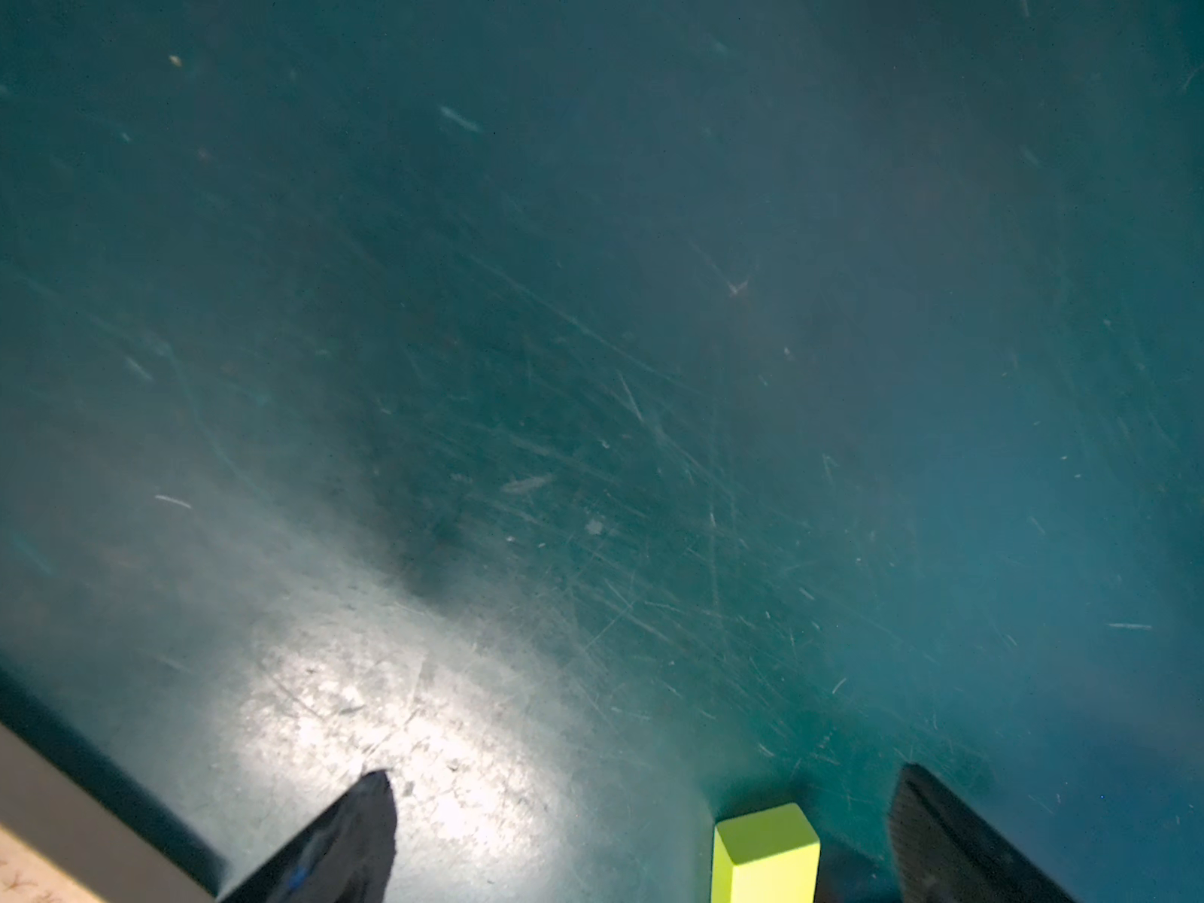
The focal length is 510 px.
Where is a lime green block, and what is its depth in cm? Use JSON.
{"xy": [764, 844], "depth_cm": 15.6}
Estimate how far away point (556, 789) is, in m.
0.143
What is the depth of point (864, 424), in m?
0.137
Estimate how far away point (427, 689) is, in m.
0.125
